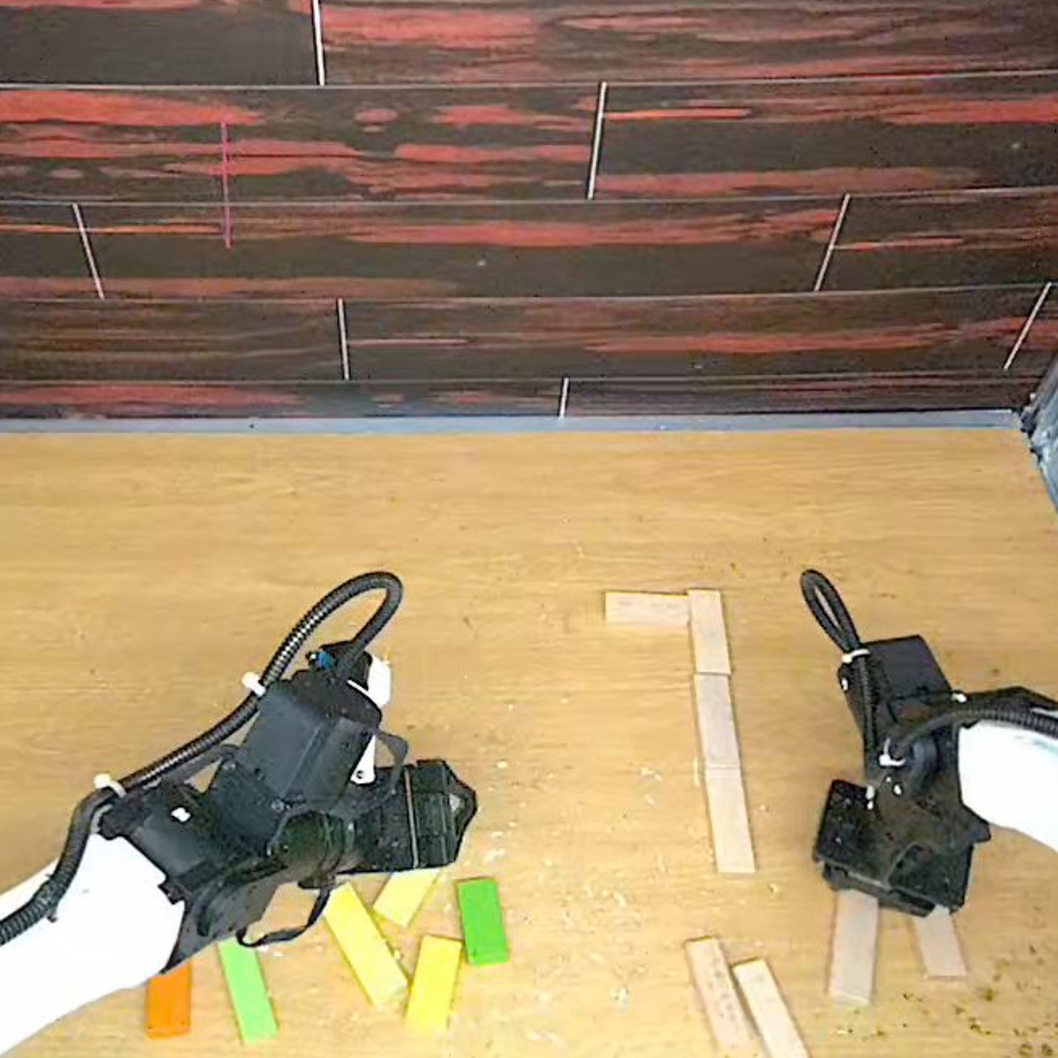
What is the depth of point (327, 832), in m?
0.687
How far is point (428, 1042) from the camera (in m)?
0.843
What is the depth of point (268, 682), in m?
0.642
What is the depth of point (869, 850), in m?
0.809
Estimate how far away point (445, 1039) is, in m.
0.842
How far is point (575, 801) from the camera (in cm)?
95.7
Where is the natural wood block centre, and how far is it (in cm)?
(722, 748), 98.1 cm
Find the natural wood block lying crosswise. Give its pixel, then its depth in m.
(624, 608), 1.060 m
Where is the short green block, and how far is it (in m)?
(482, 898), 0.900 m
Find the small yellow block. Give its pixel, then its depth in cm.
(432, 994), 85.1 cm
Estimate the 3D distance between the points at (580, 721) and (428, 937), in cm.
22.6
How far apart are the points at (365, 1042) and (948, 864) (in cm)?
42.7
